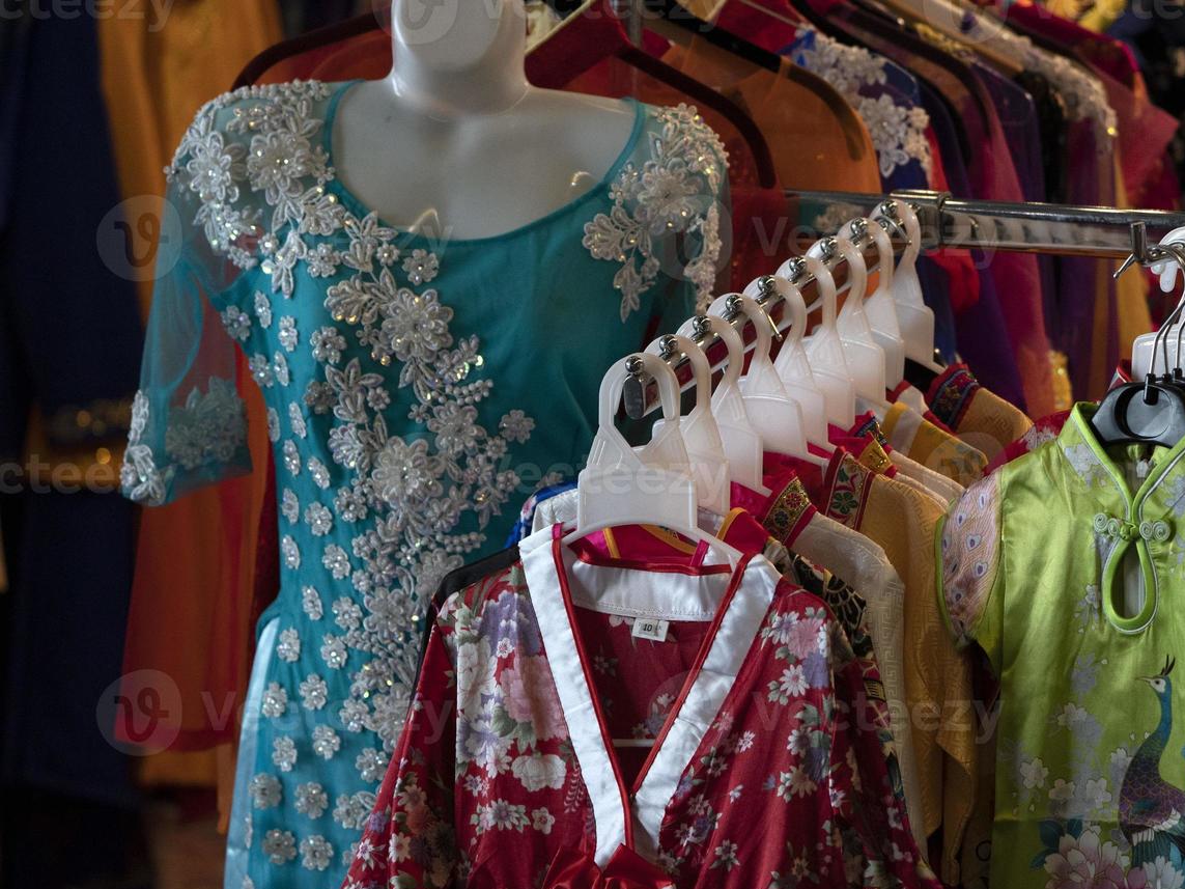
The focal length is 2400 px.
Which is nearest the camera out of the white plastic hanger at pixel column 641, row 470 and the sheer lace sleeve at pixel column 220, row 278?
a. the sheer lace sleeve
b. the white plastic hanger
b

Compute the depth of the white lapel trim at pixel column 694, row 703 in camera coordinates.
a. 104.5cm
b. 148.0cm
b

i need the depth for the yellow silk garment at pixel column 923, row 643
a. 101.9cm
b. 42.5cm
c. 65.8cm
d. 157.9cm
d

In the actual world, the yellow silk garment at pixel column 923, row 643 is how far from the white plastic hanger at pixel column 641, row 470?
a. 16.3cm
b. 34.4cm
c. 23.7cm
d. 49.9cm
c

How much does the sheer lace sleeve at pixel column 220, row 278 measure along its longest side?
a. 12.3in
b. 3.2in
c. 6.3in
a

